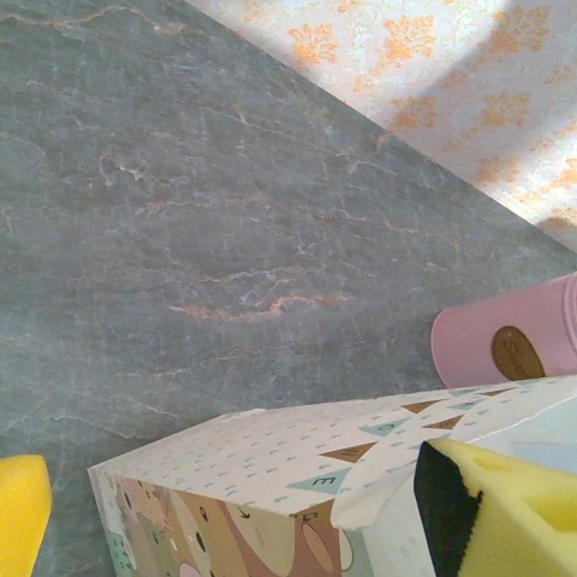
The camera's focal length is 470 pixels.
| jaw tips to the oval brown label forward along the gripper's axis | 28.2 cm |
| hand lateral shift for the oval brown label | 25.1 cm to the right |
